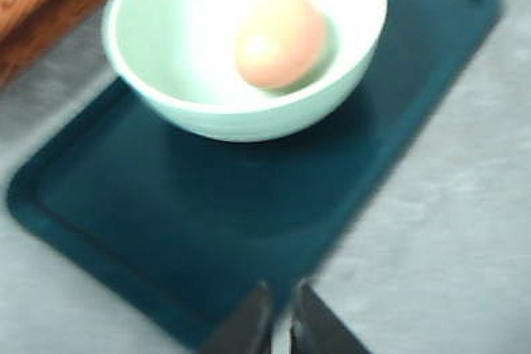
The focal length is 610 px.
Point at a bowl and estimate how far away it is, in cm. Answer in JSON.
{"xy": [176, 11], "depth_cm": 33.3}
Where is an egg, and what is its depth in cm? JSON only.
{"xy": [282, 35], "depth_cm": 30.6}
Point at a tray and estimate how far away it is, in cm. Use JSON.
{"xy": [176, 217], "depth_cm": 30.0}
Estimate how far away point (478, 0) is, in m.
0.360
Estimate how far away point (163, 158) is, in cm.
32.2
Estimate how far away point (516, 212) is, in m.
0.288
